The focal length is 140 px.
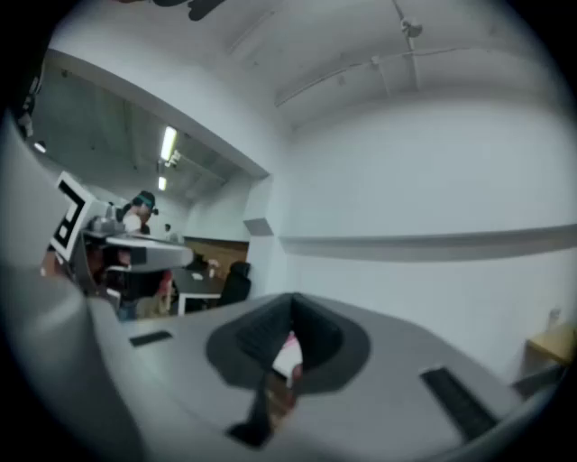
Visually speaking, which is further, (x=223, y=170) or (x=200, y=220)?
(x=200, y=220)

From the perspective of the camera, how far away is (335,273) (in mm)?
1012

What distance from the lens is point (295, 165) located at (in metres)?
1.483

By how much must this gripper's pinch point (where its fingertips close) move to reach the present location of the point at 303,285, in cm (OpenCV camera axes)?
(12.1, 46.2, 104.6)

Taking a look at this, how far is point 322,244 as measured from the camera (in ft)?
3.816

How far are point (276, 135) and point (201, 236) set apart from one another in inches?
113.99

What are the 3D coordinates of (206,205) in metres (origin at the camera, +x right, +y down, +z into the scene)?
(-2.432, -0.653, 3.573)

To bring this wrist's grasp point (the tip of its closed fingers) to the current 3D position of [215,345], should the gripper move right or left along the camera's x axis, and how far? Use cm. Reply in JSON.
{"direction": "left", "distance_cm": 2.4}

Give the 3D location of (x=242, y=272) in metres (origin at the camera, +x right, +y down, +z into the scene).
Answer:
(-0.469, 0.437, 1.266)

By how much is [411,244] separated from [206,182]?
510.9cm

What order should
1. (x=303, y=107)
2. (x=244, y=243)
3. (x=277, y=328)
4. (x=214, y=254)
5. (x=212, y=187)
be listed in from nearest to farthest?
(x=277, y=328), (x=303, y=107), (x=244, y=243), (x=214, y=254), (x=212, y=187)

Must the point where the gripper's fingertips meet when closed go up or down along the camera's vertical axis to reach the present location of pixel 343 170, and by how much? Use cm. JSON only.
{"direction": "up", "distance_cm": 52.9}

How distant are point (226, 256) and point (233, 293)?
1163 mm

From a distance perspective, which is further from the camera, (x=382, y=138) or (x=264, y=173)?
(x=264, y=173)

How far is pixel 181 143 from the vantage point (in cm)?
229.1

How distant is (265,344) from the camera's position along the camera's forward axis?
0.234 ft

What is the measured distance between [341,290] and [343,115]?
180.5cm

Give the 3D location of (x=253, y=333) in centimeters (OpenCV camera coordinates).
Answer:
(-2.0, 5.8, 6.3)

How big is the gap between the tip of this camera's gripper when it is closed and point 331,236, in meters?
0.903

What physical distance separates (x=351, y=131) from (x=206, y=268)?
3174 mm

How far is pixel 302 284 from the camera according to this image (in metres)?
1.161

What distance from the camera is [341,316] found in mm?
66

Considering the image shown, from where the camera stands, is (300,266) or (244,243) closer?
(300,266)

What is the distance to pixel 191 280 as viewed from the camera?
150.1cm

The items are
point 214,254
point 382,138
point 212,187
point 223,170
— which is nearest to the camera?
point 382,138

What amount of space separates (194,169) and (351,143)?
11.735 ft

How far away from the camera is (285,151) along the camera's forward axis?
1.603 m
